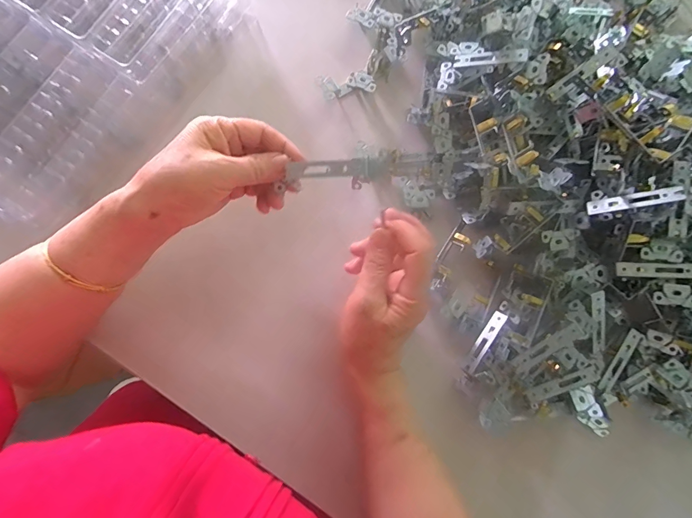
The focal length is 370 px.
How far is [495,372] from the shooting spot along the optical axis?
1.177 feet

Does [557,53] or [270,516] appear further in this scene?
[557,53]

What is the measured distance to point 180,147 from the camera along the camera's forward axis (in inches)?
11.15

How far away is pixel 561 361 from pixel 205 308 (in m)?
0.35

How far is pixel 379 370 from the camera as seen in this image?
0.31m

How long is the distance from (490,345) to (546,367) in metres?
0.06

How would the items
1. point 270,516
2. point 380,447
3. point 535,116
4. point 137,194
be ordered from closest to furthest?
point 270,516 → point 137,194 → point 380,447 → point 535,116

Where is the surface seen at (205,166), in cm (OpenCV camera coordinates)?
(-10.8, -7.0, 27.9)

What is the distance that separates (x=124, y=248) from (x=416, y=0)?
0.43 meters

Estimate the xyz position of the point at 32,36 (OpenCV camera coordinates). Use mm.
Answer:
(-313, -222, 364)

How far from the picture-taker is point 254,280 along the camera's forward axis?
0.39 meters

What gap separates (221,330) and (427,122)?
0.31 m

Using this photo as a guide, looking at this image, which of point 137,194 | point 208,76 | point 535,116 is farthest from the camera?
point 208,76

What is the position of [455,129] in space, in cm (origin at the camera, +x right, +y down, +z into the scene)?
(12.7, -15.0, 42.4)

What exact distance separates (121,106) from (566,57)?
0.44 meters

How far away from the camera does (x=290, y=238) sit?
0.40 m

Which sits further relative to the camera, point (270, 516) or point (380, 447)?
point (380, 447)

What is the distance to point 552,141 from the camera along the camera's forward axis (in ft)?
1.26

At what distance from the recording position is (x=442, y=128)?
400 mm

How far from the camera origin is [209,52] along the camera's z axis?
42.5 centimetres

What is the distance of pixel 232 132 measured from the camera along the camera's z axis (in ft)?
1.00

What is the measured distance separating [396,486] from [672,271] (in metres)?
0.32

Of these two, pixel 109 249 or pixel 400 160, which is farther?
pixel 400 160
